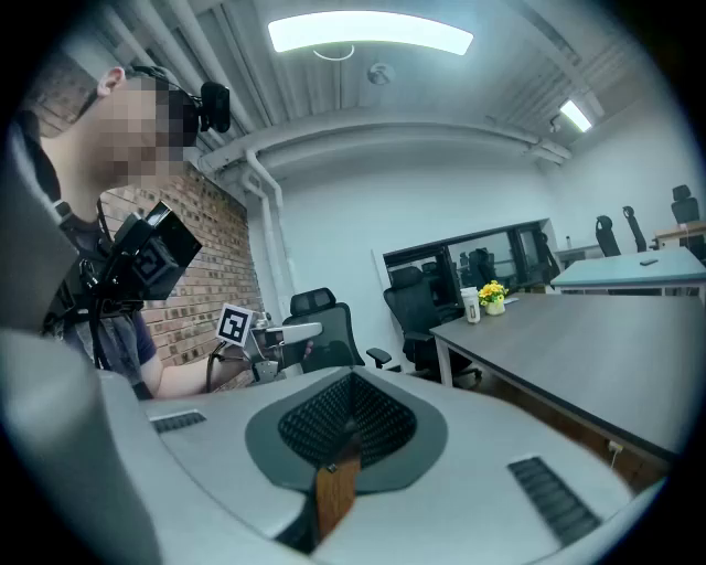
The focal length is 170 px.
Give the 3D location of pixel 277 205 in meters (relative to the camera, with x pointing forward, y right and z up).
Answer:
(1.412, -0.711, 0.723)

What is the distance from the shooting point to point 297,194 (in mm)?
1689

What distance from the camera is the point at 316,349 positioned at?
3.701 feet

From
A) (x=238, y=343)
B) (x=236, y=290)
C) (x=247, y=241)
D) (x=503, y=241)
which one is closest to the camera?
(x=238, y=343)

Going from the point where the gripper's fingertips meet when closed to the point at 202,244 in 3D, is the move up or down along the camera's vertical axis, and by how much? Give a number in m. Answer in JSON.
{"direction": "up", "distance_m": 0.317}

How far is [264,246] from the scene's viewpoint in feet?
5.460

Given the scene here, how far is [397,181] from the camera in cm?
175.0

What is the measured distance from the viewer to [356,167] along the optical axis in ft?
5.656

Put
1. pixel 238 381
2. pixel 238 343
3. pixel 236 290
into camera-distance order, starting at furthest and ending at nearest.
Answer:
pixel 236 290, pixel 238 381, pixel 238 343

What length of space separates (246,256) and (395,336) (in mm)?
1760

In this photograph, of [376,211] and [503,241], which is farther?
[503,241]

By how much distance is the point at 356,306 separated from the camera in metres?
1.688

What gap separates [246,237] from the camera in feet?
5.175

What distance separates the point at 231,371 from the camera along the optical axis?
0.850 ft

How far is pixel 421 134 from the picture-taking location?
1233 mm

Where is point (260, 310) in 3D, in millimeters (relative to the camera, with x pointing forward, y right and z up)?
(1534, -922, -286)

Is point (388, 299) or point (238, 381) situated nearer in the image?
point (238, 381)

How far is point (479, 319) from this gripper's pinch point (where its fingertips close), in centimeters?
98.5

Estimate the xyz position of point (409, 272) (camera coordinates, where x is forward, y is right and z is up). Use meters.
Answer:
(1.477, 0.525, 0.094)

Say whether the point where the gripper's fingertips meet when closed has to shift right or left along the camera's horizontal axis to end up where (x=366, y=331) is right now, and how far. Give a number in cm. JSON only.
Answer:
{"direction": "right", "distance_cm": 15.4}

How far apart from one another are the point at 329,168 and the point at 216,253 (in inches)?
58.94

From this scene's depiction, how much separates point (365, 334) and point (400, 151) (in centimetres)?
226.0

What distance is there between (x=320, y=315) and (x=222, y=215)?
4.034 ft

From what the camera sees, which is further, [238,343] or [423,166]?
[423,166]

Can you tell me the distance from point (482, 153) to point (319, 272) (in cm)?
304.3

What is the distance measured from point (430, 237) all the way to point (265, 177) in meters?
1.770

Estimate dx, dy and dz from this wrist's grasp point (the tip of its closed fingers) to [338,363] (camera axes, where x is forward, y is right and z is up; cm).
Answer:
(103.8, -10.0, -54.4)
